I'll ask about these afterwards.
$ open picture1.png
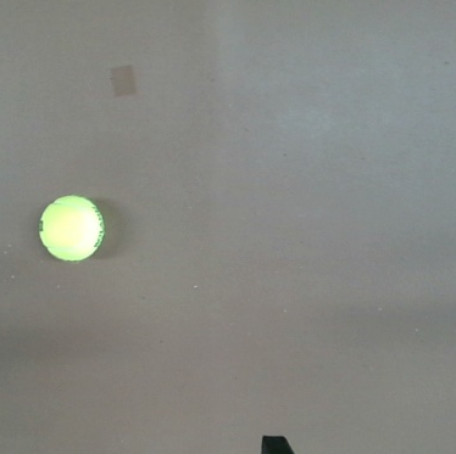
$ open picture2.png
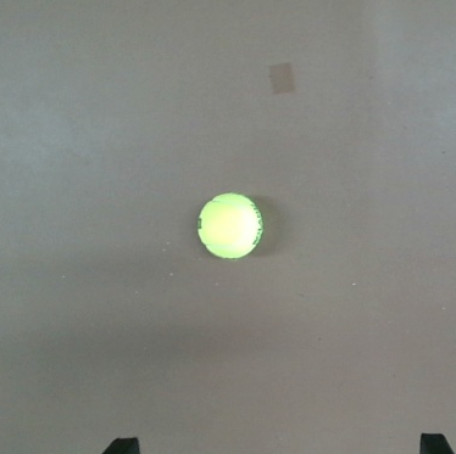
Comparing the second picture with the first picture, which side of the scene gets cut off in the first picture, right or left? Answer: left
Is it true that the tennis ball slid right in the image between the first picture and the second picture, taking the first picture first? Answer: yes
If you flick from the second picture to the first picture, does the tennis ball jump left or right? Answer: left
